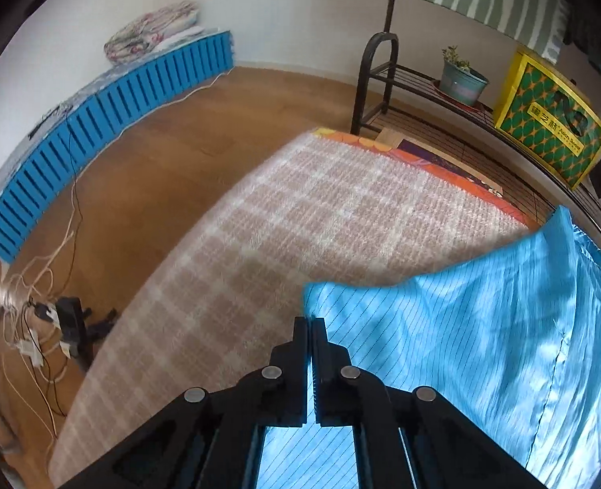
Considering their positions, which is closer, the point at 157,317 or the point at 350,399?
the point at 350,399

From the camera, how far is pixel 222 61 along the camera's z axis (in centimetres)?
124.1

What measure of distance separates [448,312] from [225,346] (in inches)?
6.72

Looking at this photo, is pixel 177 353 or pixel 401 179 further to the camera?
pixel 401 179

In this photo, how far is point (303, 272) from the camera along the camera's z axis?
0.197 metres

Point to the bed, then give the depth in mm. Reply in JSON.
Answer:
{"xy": [302, 220], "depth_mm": 227}

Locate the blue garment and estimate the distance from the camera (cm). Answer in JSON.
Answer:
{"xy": [482, 341], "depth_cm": 14.1}

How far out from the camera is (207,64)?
1.170 m

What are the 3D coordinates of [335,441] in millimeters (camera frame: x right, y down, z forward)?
(21, 120, 114)

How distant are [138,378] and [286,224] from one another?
196mm

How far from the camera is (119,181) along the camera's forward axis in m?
0.734

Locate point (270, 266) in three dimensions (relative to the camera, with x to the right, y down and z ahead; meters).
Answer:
(-0.025, 0.018, 0.203)

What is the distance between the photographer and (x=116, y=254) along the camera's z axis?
1.849 feet

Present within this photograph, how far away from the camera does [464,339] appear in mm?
146

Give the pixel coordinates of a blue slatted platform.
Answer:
(82, 128)

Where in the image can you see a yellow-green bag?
(550, 125)

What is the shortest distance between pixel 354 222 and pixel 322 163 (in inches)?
3.66

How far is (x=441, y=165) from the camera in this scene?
459mm

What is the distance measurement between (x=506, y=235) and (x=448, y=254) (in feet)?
0.311

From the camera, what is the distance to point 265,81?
113.0 centimetres

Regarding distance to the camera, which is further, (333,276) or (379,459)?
(333,276)

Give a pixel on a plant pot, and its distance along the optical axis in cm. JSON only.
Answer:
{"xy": [460, 81], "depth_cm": 48.1}
